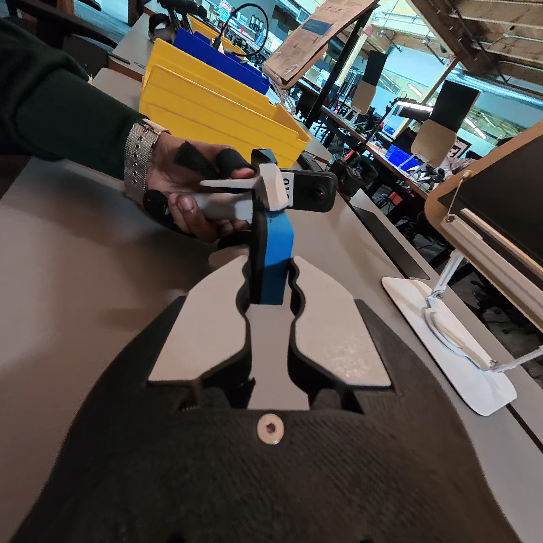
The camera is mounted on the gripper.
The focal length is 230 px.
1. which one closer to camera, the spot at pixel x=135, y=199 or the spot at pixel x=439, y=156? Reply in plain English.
Comparing how far the spot at pixel x=135, y=199 and the spot at pixel x=439, y=156 are from the camera, the nearer is the spot at pixel x=135, y=199.
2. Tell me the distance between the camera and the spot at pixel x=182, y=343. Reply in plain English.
From the lens, the spot at pixel x=182, y=343 is about 75 mm away.
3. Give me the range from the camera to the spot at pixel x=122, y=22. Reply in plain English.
Relative to the camera, the spot at pixel x=122, y=22 sits at a depth of 4015 mm.
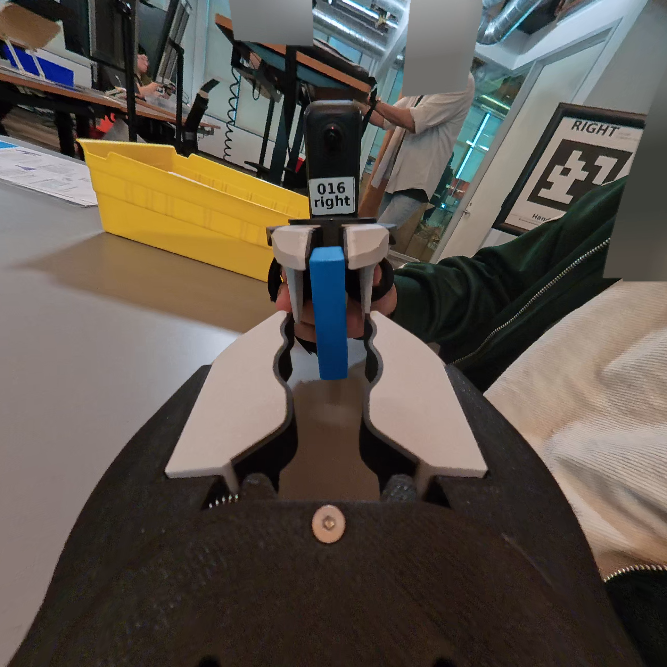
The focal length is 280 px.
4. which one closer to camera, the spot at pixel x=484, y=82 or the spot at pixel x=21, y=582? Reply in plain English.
Comparing how far the spot at pixel x=484, y=82 and the spot at pixel x=21, y=582 are from the camera, the nearer is the spot at pixel x=21, y=582.
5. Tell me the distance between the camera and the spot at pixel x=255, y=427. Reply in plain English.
From the lens, the spot at pixel x=255, y=427 is about 72 mm away.
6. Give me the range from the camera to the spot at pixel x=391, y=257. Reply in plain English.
Relative to the camera, the spot at pixel x=391, y=257 sits at a depth of 4153 mm.
